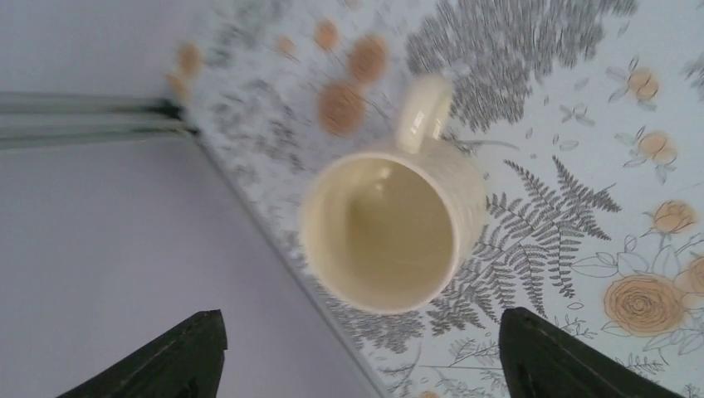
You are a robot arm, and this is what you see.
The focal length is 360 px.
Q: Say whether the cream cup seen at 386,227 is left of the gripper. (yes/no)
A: No.
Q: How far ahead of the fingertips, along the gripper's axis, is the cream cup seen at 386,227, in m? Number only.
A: 0.171
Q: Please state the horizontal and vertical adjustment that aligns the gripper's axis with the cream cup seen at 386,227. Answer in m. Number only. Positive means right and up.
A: (0.021, -0.067)
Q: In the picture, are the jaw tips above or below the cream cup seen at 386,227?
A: Below.
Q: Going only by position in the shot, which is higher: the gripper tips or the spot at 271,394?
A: The gripper tips.
